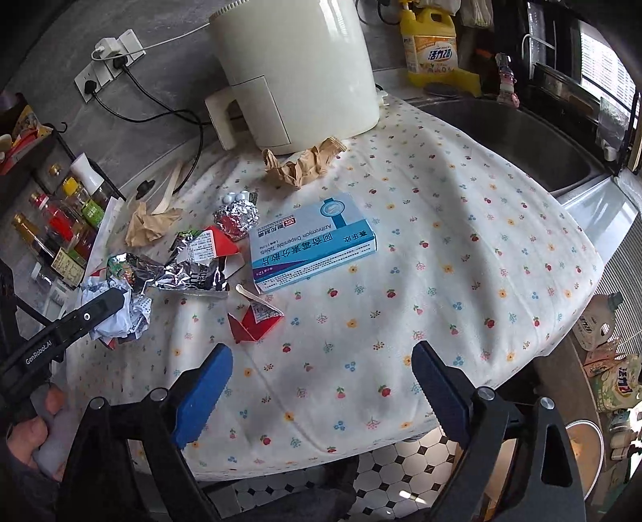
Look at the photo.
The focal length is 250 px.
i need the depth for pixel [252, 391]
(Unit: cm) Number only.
16.8
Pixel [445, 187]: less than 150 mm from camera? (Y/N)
N
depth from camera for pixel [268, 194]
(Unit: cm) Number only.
29.8
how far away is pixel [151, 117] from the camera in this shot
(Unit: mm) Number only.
366
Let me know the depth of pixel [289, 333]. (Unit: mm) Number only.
189
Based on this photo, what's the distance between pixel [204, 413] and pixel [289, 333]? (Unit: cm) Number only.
11.6
